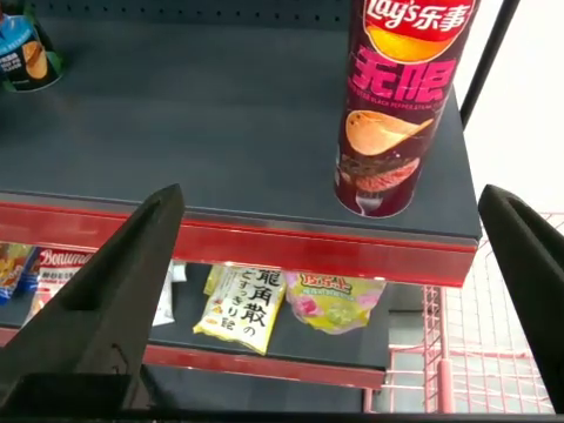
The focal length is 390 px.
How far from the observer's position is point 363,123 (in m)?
0.233

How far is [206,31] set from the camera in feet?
1.594

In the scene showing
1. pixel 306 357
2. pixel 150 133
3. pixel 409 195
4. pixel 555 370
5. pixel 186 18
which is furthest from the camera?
pixel 306 357

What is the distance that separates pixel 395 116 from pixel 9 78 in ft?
1.288

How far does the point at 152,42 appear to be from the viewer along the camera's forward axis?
1.557 ft

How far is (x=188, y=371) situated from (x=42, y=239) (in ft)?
2.542

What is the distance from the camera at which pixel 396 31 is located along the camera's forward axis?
0.182 meters

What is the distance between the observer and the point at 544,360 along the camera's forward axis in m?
0.088

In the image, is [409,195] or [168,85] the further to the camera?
[168,85]

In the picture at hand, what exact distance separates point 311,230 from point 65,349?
0.237 meters

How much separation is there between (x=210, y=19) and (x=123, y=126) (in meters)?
0.204

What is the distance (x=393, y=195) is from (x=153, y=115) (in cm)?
25.2

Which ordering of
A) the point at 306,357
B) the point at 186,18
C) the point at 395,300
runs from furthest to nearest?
the point at 395,300, the point at 306,357, the point at 186,18

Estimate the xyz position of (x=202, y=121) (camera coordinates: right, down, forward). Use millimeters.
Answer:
(-78, -88, 379)

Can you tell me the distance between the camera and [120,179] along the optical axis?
1.104ft

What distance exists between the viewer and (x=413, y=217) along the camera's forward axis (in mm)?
295

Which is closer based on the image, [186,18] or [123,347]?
[123,347]

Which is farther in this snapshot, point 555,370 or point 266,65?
point 266,65

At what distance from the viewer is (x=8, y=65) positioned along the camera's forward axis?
387 mm

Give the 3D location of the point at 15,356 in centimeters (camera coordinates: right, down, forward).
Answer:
(-4.6, 2.5, 6.8)

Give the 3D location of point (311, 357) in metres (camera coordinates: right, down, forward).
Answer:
(0.049, 0.245, 0.642)

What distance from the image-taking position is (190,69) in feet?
1.426

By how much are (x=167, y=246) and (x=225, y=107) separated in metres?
0.303
